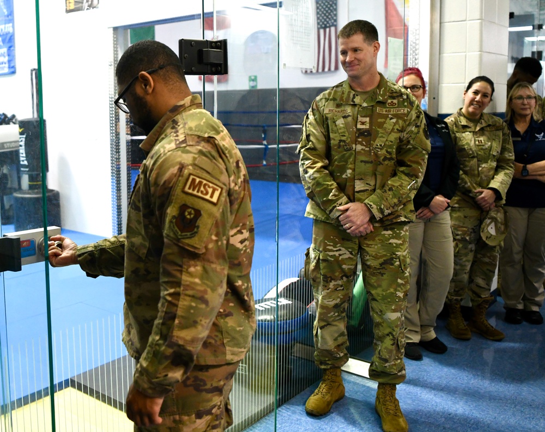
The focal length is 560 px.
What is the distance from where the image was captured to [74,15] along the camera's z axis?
1.57 m

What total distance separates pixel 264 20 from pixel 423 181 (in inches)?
58.7

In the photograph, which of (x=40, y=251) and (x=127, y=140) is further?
(x=127, y=140)

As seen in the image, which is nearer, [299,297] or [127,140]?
[127,140]

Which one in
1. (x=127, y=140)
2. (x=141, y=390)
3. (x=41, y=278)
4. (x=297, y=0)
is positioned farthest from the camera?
(x=297, y=0)

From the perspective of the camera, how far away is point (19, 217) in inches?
54.7

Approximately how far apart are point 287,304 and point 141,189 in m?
1.71

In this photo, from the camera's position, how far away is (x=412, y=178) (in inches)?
101

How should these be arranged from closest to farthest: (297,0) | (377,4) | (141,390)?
(141,390)
(297,0)
(377,4)

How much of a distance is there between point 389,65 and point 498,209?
1212mm

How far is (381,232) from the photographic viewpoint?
8.43ft

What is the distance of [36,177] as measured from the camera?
4.47 feet

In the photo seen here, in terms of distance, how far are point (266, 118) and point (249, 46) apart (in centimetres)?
28

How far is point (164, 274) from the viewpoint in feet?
3.82

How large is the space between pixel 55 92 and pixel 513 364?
298 centimetres

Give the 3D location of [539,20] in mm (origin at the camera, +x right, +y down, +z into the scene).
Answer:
(2729, -2002, 5691)

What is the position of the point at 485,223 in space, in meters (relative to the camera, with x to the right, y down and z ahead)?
(1.42, 0.05, 3.71)

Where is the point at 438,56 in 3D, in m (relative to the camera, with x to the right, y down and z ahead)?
(1.21, -1.16, 4.05)

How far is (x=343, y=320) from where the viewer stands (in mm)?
2725

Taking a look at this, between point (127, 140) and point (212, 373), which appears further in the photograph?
point (127, 140)

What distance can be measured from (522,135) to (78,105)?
10.8ft

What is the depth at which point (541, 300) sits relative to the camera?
13.5 ft

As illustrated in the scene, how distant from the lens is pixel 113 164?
1.73m
